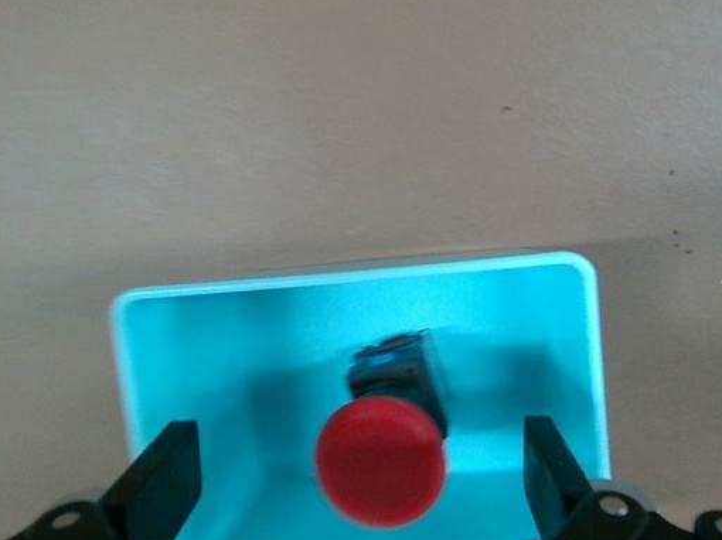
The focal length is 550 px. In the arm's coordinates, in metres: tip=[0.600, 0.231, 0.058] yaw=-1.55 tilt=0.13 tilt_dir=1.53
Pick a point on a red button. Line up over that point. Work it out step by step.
Red button: at (380, 460)
Where the gripper would land: (364, 430)
Gap right in the picture ≈ 0.006 m
Gap up in the picture ≈ -0.002 m
Picture right, in the arm's axes = (cos(yaw), sin(yaw)) = (cos(-1.55), sin(-1.55)) = (0.021, -1.000)
Picture up, in the arm's axes = (-sin(yaw), cos(yaw)) = (1.000, 0.021)
Move = gap right × picture right + gap up × picture up = 0.006 × (0.021, -1.000) + (-0.002) × (1.000, 0.021) = (-0.002, -0.006) m
Goal = tip + move = (0.600, 0.231) + (-0.002, -0.006) = (0.598, 0.225) m
Length of the move = √((-0.002)² + (-0.006)²) = 0.006 m
Lined up already (within 0.02 m)? 0.006 < 0.02, so yes
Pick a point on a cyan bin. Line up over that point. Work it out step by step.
Cyan bin: at (572, 303)
Where the gripper would land: (364, 430)
Gap right in the picture ≈ 0.063 m
Gap up in the picture ≈ 0.036 m
Picture right, in the arm's axes = (cos(yaw), sin(yaw)) = (cos(-1.55), sin(-1.55)) = (0.021, -1.000)
Picture up, in the arm's axes = (-sin(yaw), cos(yaw)) = (1.000, 0.021)
Move = gap right × picture right + gap up × picture up = 0.063 × (0.021, -1.000) + 0.036 × (1.000, 0.021) = (0.037, -0.062) m
Goal = tip + move = (0.600, 0.231) + (0.037, -0.062) = (0.637, 0.169) m
Length of the move = √(0.037² + (-0.062)²) = 0.072 m
Lined up already (within 0.02 m)? 0.072 ≥ 0.02, so no
